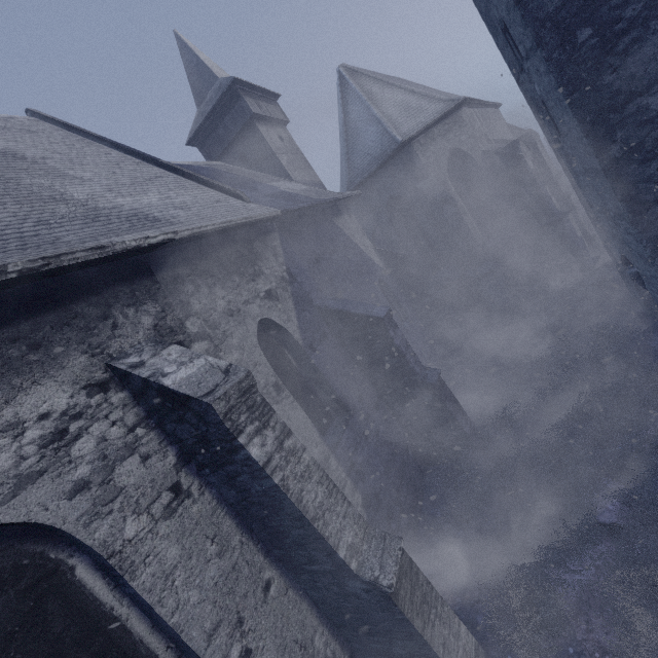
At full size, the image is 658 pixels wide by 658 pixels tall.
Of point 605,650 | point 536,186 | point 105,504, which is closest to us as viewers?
point 105,504

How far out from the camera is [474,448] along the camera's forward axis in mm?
7512

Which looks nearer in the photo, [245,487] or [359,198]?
[245,487]

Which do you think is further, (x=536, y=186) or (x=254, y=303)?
(x=536, y=186)

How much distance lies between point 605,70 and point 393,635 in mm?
8634

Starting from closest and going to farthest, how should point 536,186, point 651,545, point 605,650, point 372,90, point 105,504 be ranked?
point 105,504
point 605,650
point 651,545
point 536,186
point 372,90

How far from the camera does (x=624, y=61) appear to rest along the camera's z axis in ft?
16.5

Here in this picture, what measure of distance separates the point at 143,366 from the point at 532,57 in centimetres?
813

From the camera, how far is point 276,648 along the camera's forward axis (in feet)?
12.7

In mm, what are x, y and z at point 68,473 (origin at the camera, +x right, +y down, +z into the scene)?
(-2528, 1401, 3191)

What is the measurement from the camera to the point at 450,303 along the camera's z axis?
1356cm

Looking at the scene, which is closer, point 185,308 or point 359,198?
point 185,308

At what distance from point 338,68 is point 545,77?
11.1 m

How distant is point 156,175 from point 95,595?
7763mm

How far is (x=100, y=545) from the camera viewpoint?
3139mm

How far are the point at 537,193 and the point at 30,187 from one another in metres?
14.0

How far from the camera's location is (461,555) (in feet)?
19.1

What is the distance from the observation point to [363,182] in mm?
12938

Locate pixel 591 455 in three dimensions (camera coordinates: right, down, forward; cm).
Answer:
(472, 228, 591)

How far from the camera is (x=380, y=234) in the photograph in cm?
1363

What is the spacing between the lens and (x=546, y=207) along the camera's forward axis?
11.7 meters

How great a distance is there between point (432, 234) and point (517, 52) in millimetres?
6514

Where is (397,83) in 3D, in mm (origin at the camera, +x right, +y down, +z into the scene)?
(2706, -9707, 13023)
